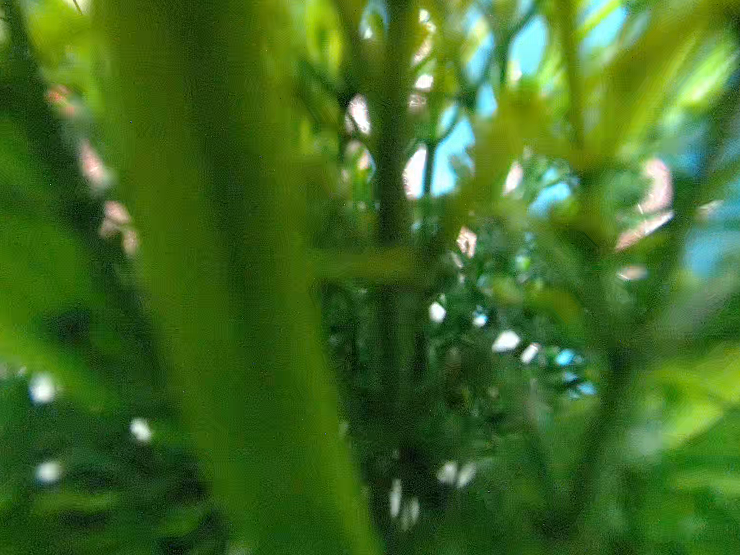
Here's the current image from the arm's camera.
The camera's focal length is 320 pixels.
Input: The point at (137, 92) is how far from the camera in centimeters? Leave out the unit.
Output: 3.6
Input: how far is the point at (180, 127) from the point at (137, 92) in real life
I need it in centimeters. Leave out the unit.
Output: 0.5
Input: Which object has the greater depth, the point at (479, 442) or the point at (196, 123)?
Output: point at (479, 442)
